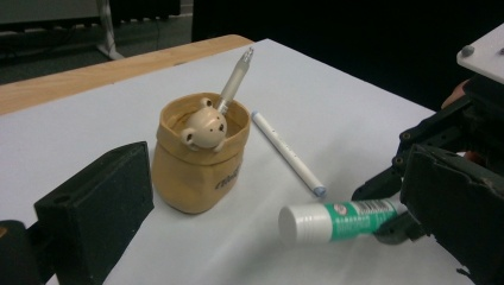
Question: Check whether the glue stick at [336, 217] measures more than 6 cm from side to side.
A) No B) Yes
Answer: A

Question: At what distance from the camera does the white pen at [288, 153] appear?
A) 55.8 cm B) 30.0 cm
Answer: B

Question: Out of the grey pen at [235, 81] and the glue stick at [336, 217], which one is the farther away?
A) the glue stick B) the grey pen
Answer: B

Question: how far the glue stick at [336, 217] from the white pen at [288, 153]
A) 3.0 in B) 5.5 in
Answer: B

